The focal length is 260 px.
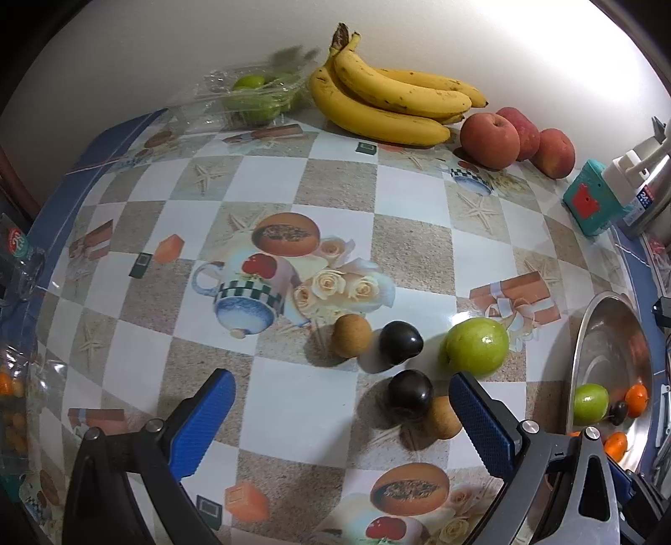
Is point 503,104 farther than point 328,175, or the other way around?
point 503,104

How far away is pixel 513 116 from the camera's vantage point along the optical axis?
0.222 m

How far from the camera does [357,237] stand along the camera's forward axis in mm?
191

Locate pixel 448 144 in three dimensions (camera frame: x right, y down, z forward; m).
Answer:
(0.134, -0.185, 0.257)

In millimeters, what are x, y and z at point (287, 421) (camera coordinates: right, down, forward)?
(-32, 76, 141)

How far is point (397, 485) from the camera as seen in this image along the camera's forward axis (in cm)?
12.6

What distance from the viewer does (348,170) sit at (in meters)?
0.218

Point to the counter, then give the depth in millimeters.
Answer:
(209, 360), 152 millimeters

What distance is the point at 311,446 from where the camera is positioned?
0.444ft

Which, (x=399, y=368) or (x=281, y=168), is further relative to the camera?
(x=281, y=168)

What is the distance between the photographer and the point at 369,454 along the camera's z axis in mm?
135

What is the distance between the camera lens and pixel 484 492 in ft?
0.396

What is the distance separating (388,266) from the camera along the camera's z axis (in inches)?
7.25

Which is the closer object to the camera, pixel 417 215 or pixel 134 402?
pixel 134 402

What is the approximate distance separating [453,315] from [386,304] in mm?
50

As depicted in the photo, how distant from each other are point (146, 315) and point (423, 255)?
22.2 centimetres

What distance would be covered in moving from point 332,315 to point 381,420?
7.4 cm

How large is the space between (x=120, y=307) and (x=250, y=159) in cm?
18.7
